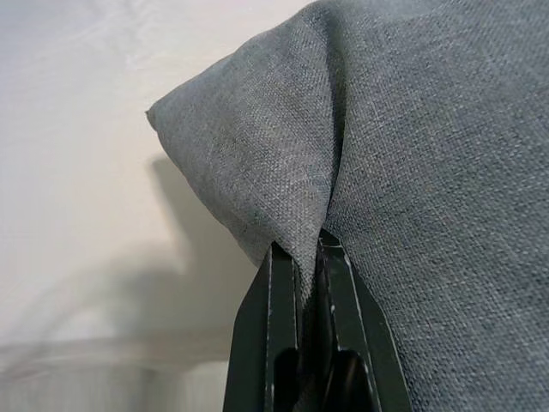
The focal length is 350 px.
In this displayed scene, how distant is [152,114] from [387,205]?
0.132 m

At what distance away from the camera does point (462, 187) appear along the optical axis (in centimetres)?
8.4

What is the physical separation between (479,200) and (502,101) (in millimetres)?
26

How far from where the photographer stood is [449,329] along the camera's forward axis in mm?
77

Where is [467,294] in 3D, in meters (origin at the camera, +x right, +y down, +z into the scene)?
(0.043, 0.020, 0.078)

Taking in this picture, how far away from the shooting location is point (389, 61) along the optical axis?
9.9 centimetres

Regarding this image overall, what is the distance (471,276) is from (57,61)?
53.8cm

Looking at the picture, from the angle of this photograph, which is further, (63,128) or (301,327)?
(63,128)

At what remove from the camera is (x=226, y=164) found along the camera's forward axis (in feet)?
0.379

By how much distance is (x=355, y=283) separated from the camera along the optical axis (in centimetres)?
8.1

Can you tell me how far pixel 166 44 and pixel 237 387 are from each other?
19.29 inches

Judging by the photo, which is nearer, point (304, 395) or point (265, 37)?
point (304, 395)

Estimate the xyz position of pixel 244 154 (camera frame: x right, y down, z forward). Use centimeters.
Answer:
(-1.0, -1.5, 11.0)

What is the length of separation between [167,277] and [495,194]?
0.299 metres

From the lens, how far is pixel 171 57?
0.452 m

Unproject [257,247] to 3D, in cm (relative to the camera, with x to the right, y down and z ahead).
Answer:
(-0.6, 1.3, 10.5)

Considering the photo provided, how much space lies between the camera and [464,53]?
93 mm

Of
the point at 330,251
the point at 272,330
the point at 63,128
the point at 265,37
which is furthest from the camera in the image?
the point at 63,128

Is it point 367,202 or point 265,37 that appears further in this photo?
point 265,37

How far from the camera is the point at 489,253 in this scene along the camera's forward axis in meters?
0.079

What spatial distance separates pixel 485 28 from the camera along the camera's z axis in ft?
0.309

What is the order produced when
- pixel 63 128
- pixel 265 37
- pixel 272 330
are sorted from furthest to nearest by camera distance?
pixel 63 128 → pixel 265 37 → pixel 272 330
